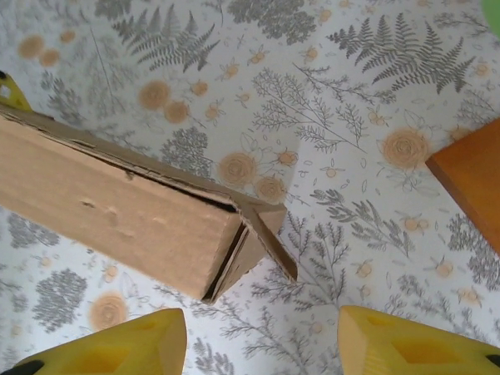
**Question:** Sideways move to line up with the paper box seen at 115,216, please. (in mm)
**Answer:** Left: 73 mm

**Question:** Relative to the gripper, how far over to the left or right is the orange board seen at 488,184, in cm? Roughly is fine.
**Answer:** Right: 21 cm

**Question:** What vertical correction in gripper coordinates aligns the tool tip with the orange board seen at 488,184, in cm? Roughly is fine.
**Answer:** Down: 4 cm

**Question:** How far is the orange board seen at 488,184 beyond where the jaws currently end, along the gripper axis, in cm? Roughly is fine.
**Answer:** 19 cm

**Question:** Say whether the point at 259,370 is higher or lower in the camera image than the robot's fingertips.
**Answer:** Lower

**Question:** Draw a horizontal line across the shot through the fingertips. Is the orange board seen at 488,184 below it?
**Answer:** No

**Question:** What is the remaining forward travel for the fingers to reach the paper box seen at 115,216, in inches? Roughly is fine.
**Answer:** 3 in

